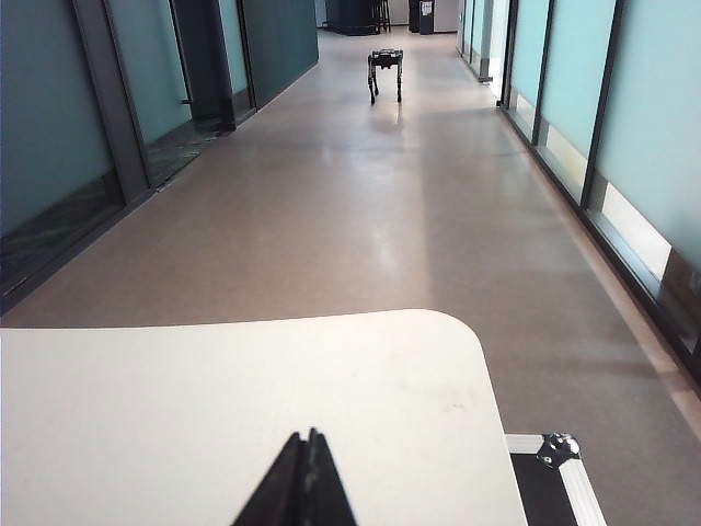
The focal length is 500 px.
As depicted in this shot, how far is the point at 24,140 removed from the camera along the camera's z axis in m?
2.10

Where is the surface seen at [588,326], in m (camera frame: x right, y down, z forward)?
(0.805, 0.224, 1.737)

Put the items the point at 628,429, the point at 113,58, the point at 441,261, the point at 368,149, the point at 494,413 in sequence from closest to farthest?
1. the point at 494,413
2. the point at 628,429
3. the point at 441,261
4. the point at 113,58
5. the point at 368,149

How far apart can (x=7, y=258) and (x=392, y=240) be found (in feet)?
5.33

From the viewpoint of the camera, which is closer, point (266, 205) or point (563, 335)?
point (563, 335)

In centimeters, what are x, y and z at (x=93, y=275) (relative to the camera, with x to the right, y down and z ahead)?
(-115.1, 6.2, 218.9)

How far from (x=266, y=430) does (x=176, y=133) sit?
364.5cm

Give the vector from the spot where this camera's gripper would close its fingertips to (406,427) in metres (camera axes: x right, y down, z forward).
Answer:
(0.040, 0.067, 0.216)

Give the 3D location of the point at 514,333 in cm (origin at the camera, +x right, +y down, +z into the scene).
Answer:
(54.0, 24.8, 171.2)

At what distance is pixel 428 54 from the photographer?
7.24 meters

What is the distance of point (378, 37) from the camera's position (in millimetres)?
8225

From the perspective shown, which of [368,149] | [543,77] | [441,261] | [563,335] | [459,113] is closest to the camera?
[563,335]

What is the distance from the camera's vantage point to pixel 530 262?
7.080 feet

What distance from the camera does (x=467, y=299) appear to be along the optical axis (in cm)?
190.7

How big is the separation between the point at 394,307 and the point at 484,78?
14.744 ft

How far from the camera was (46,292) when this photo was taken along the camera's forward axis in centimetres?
207.6

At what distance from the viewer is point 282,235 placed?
2.49m

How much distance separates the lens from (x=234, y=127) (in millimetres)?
4531

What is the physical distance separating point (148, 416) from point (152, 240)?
7.715 feet

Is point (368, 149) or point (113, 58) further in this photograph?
point (368, 149)

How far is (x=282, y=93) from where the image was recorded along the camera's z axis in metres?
5.76

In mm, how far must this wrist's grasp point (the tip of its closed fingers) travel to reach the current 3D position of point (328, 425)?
230

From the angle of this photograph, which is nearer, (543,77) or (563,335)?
(563,335)

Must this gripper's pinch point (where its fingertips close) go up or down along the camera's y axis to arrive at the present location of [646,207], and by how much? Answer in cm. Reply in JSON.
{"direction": "up", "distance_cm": 23.8}

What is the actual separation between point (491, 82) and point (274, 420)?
5928 millimetres

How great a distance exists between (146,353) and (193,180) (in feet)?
10.23

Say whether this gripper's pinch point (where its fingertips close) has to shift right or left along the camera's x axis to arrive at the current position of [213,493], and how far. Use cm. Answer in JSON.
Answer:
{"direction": "left", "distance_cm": 7.0}
